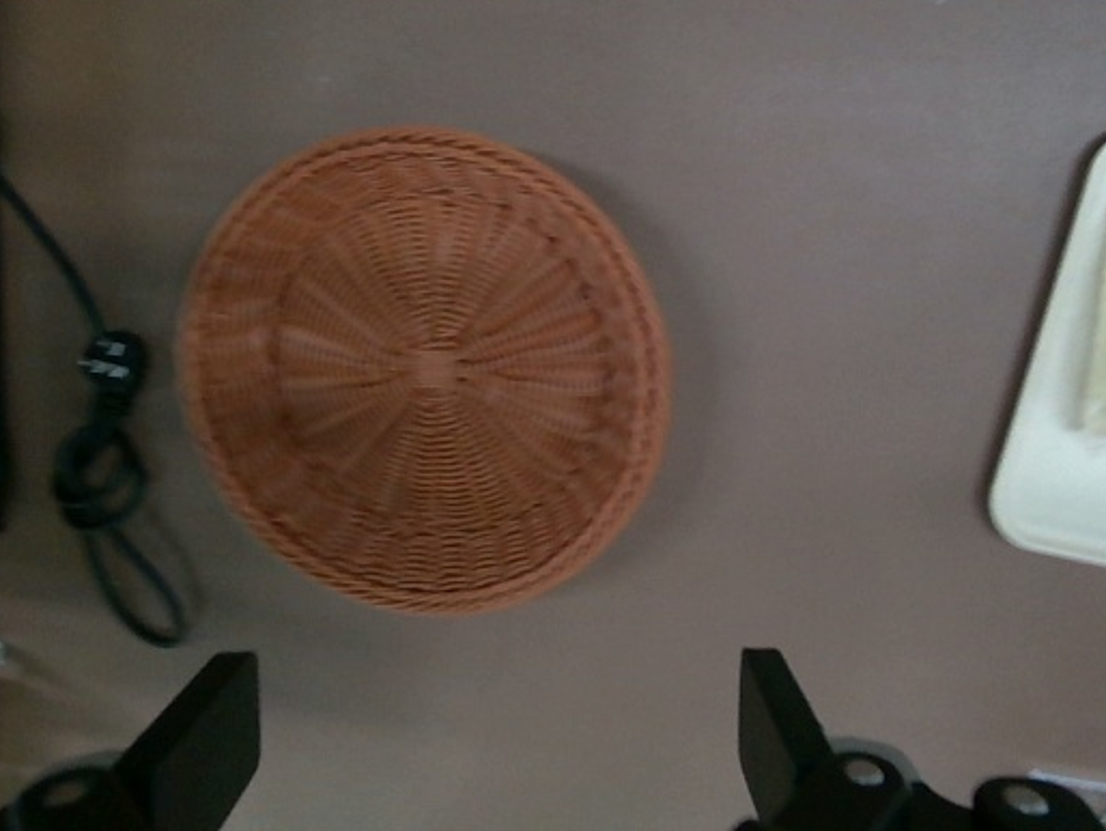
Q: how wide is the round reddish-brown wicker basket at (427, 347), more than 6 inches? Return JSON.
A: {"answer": true}
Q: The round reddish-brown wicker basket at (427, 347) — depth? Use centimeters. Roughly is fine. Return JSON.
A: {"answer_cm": 52}
